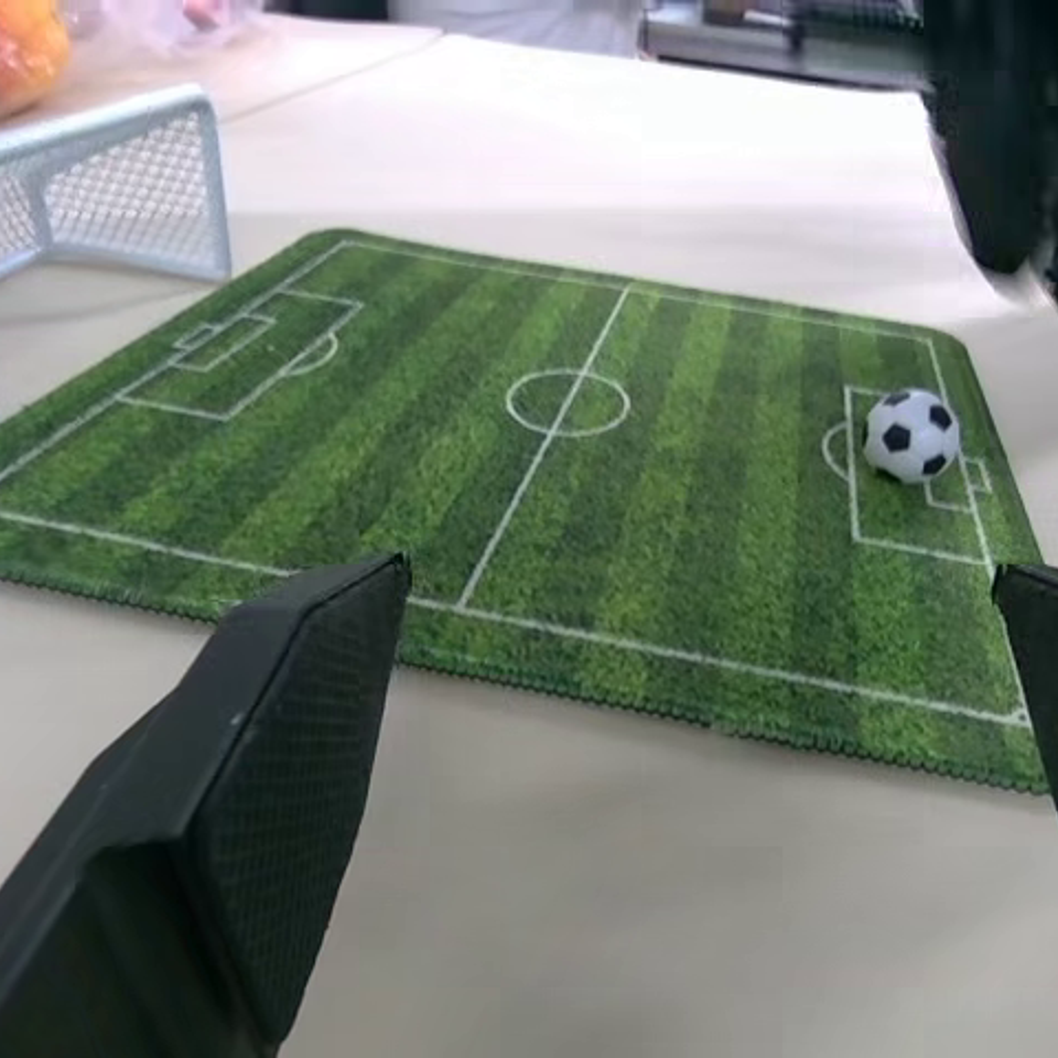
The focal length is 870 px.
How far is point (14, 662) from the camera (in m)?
0.15
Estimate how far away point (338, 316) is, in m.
0.27
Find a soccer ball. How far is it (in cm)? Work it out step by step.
Position in the image: (913, 430)
Endpoints: (877, 403), (944, 470)
Span in the image = √((944 − 877)² + (470 − 403)²) = 95 px
Actual span ≈ 2.3 cm
Distance from the camera = focal length × actual span ÷ span in the image = 870 × 2.3 ÷ 95 = 21.1 cm
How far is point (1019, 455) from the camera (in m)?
0.24
